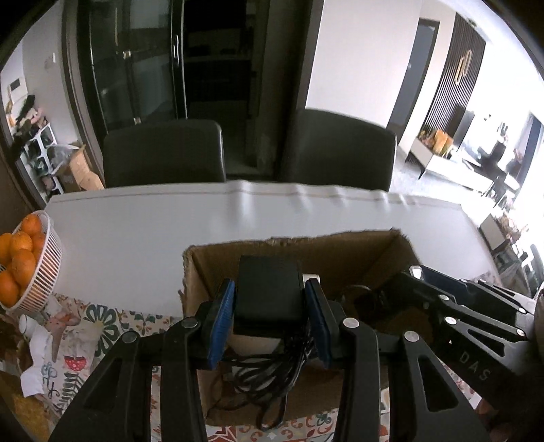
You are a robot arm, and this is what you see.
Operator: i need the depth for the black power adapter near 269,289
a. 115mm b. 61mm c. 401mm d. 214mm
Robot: a. 115mm
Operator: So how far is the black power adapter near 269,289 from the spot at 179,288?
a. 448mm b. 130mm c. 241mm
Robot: c. 241mm
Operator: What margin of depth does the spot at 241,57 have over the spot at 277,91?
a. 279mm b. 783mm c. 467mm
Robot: b. 783mm
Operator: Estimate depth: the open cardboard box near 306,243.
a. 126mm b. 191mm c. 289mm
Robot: b. 191mm
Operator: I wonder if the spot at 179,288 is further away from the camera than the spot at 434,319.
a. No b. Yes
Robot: b. Yes
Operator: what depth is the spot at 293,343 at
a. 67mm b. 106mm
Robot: b. 106mm
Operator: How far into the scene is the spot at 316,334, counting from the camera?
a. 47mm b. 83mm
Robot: b. 83mm
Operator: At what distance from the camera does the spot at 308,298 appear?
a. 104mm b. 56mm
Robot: a. 104mm
